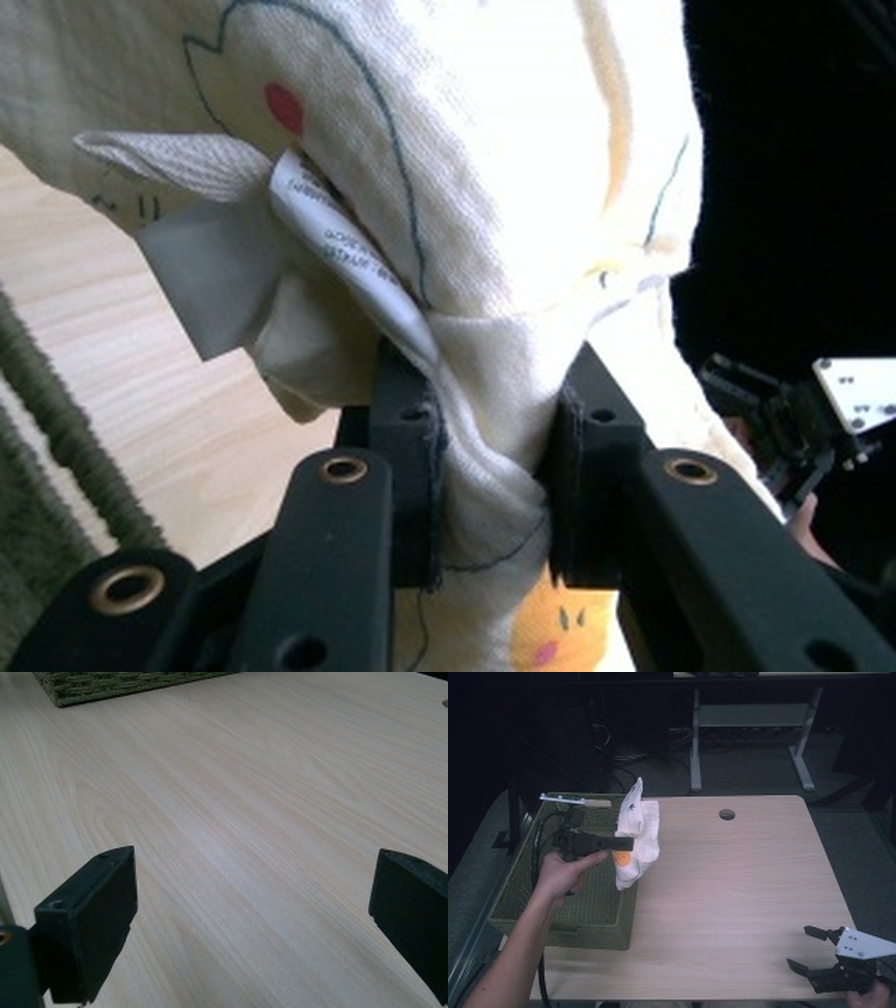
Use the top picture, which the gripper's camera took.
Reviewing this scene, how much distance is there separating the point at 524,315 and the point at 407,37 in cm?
3.8

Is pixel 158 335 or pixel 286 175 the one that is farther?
pixel 158 335

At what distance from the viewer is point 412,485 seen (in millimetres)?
77

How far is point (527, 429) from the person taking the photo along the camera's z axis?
85mm

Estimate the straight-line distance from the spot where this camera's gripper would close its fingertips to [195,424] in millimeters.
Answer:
228

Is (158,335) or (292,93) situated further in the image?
(158,335)

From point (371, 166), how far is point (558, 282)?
3.0 centimetres

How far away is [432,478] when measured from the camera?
0.257 feet

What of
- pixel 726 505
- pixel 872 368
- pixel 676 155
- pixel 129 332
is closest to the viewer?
pixel 726 505

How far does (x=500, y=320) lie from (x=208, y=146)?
0.169 feet

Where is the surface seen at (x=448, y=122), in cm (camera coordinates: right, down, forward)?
(0.0, -2.6, 7.4)

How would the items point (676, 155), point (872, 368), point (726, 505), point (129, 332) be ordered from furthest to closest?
point (872, 368) → point (129, 332) → point (676, 155) → point (726, 505)

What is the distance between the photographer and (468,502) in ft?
0.274

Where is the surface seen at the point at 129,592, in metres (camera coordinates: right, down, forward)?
(-0.030, 0.024, 0.056)

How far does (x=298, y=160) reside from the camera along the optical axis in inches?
3.24

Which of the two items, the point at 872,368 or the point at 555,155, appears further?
the point at 872,368

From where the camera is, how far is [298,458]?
1.065ft

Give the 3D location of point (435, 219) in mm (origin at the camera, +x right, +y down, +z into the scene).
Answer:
(-2, -15, 77)

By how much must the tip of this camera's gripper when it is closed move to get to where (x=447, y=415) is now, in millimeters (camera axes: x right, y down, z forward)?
(-6, 4, -29)

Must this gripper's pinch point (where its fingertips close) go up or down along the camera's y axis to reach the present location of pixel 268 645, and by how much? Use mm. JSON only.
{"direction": "down", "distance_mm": 17}

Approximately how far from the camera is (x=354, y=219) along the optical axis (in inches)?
3.25

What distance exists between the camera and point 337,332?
0.097 m

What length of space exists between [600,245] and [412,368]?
34 mm

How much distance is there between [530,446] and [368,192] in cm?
4.1

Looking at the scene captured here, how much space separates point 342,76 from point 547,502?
62mm

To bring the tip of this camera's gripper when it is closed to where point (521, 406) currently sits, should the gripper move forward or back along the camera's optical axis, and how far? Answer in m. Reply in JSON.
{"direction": "back", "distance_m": 0.030}

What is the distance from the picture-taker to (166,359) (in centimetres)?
30.4
